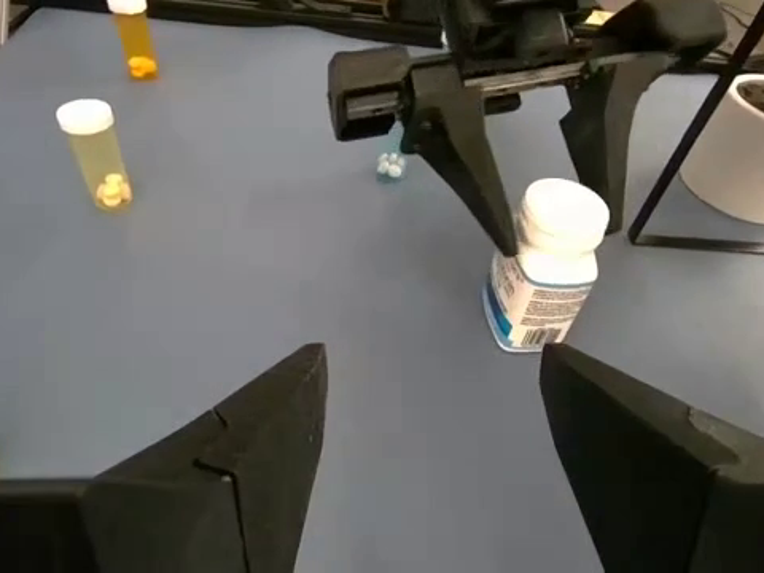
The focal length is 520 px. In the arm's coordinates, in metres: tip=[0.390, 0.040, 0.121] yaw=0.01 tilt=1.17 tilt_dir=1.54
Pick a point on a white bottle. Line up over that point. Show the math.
White bottle: pixel (543, 287)
Spot straight below the gripper: (393, 571)
Error right in the picture: about 0.063 m
Error up in the picture: about 0.103 m
Picture right, in the arm's axes = (cos(yaw), sin(yaw)) = (cos(0.01), sin(0.01)) = (1.000, 0.010)
Picture up, in the arm's axes = (-sin(yaw), cos(yaw)) = (-0.010, 1.000)
Move = error right * picture right + error up * picture up = 0.063 * (1.000, 0.010) + 0.103 * (-0.010, 1.000) = (0.062, 0.104) m
Goal = tip + move = (0.390, 0.040) + (0.062, 0.104) = (0.452, 0.144) m
Distance to move = sqrt(0.062^2 + 0.104^2) = 0.121 m
Lined up already (within 0.02 m)? 0.121 >= 0.02, so no
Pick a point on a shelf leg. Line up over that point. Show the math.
Shelf leg: pixel (686, 144)
Spot straight below the gripper: (393, 571)
Error right in the picture: about 0.163 m
Error up in the picture: about 0.207 m
Picture right, in the arm's axes = (cos(yaw), sin(yaw)) = (cos(0.01), sin(0.01)) = (1.000, 0.010)
Picture up, in the arm's axes = (-sin(yaw), cos(yaw)) = (-0.010, 1.000)
Move = error right * picture right + error up * picture up = 0.163 * (1.000, 0.010) + 0.207 * (-0.010, 1.000) = (0.161, 0.209) m
Goal = tip + move = (0.390, 0.040) + (0.161, 0.209) = (0.551, 0.249) m
Distance to move = sqrt(0.161^2 + 0.209^2) = 0.264 m
Lined up already (within 0.02 m)? 0.264 >= 0.02, so no
